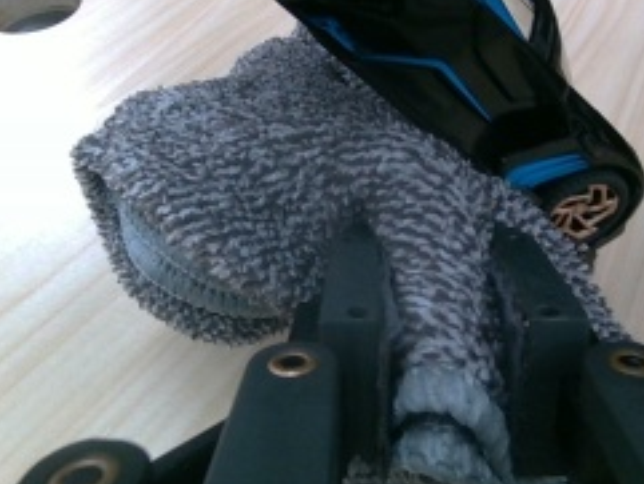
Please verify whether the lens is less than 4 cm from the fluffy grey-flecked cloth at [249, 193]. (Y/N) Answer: N
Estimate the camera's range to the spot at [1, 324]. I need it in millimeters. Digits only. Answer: 200
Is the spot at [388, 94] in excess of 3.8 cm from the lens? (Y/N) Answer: Y
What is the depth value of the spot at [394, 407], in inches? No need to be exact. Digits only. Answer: 3
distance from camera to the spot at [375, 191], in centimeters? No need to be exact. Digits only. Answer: 9
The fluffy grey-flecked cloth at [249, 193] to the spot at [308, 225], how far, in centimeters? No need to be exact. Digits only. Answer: 1
